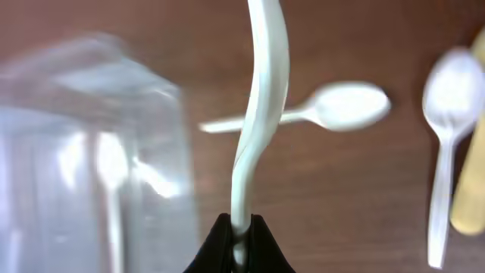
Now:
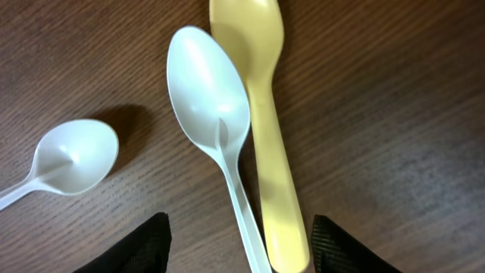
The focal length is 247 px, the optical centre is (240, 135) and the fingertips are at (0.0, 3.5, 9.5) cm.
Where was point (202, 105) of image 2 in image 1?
[442, 100]
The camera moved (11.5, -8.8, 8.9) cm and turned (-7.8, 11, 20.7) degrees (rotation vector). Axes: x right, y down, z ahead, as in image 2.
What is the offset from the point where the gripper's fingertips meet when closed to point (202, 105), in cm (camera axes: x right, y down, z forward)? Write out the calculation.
Same point in image 1: (442, 100)
Lens distortion: small
With the camera's turn undone = (442, 100) rotated by (7.8, -11, -20.7) degrees = (352, 15)
Disparity in x = 352 - 202 = 150 px
Pixels from centre = 352 - 240 = 112 px
Depth = (focal length · move right - pixels from centre · move ahead) / disparity = (247 · 11.5 - 112 · 8.9) / 150 = (2840.5 - 996.8) / 150 = 1843.7 / 150 = 12.3 cm
Right of the camera = (x - centre x) · depth / focal length = (202 - 240) · 12.3 / 247 = -1.9 cm
Down from the camera = (y - centre y) · depth / focal length = (105 - 135) · 12.3 / 247 = -1.5 cm
Offset = (right, down, depth) - fingertips = (-1.9, -1.5, 12.3) - (0.0, 3.5, 9.5) = (-1.9, -5.0, 2.8) cm
Would the fingertips close on that exact spot? no
